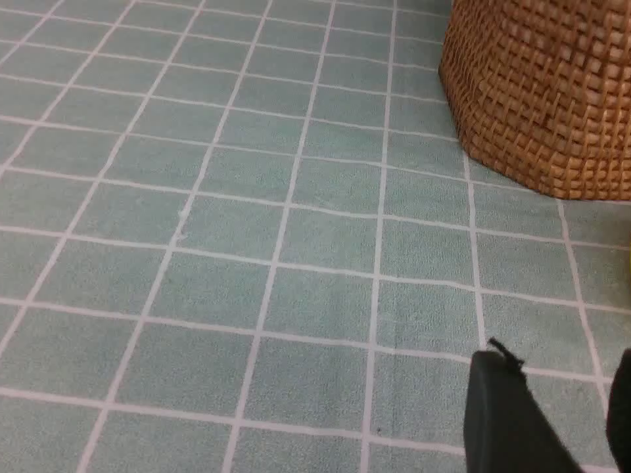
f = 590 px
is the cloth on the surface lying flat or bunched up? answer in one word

flat

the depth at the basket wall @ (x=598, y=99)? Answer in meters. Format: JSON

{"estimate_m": 0.283}

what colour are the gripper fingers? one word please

black

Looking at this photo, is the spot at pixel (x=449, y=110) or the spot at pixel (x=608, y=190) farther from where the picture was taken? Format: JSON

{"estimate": "spot at pixel (x=449, y=110)"}

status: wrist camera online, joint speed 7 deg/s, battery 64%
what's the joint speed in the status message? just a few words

7 deg/s

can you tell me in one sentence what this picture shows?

a woven brown basket sits on a grey-green cloth with a pale grid pattern, with dark gripper fingers at the bottom right and a bit of something yellow at the right edge.

